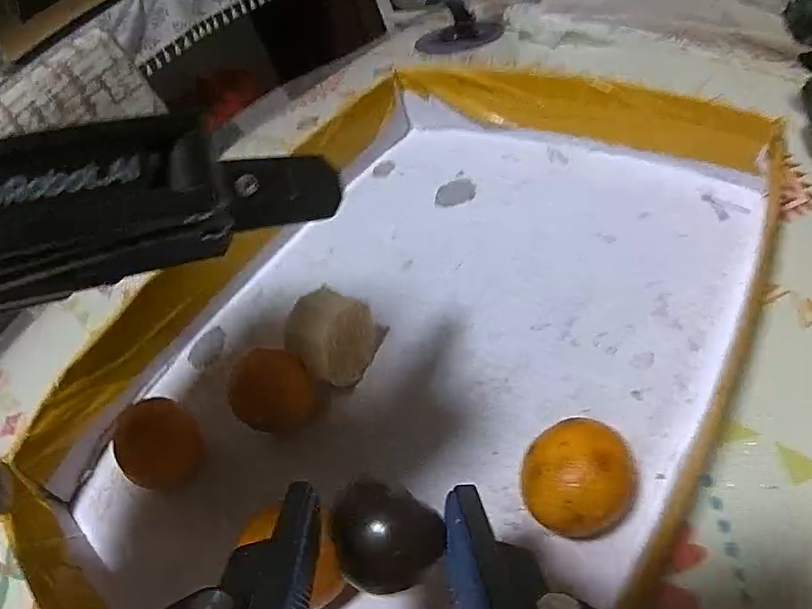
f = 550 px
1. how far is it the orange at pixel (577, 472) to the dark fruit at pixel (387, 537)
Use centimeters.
5.7 cm
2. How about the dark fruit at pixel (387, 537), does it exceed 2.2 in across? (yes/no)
No
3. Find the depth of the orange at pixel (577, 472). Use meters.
0.137 m
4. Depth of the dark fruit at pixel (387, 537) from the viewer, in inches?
4.4 in
